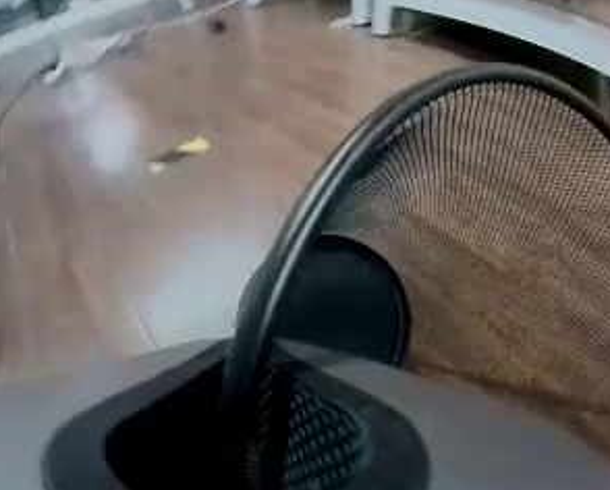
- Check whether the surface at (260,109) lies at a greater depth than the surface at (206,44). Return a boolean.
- false
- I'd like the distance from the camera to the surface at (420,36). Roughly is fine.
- about 105 cm
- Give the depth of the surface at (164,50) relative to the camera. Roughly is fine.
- about 104 cm
